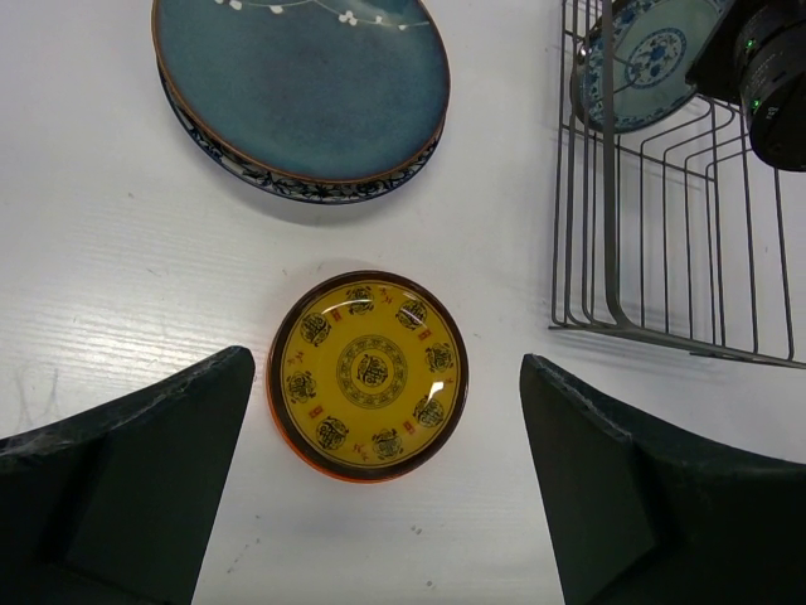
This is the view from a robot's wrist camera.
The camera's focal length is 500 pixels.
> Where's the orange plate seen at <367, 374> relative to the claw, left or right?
Left.
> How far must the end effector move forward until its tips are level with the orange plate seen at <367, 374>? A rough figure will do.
0.11 metres.
